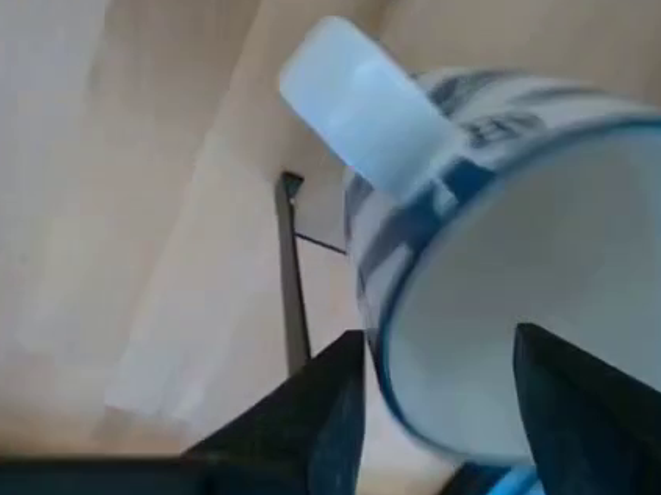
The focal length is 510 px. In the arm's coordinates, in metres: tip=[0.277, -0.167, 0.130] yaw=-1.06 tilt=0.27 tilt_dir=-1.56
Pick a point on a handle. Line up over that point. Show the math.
Handle: pixel (357, 99)
Going straight down, the gripper lands at: (428, 360)
Gap right in the image ≈ -0.014 m
Gap up in the image ≈ 0.053 m
Image right, in the arm's axes = (cos(yaw), sin(yaw)) = (cos(-1.06), sin(-1.06)) = (0.489, -0.872)
Image up, in the arm's axes = (-sin(yaw), cos(yaw)) = (0.872, 0.489)
Move = gap right · image right + gap up · image up = -0.014 · (0.489, -0.872) + 0.053 · (0.872, 0.489) = (0.039, 0.038) m
Goal = tip + move = (0.277, -0.167) + (0.039, 0.038) = (0.316, -0.129) m
Distance to move = √(0.039² + 0.038²) = 0.054 m
Lined up already (within 0.02 m)? 0.054 ≥ 0.02, so no
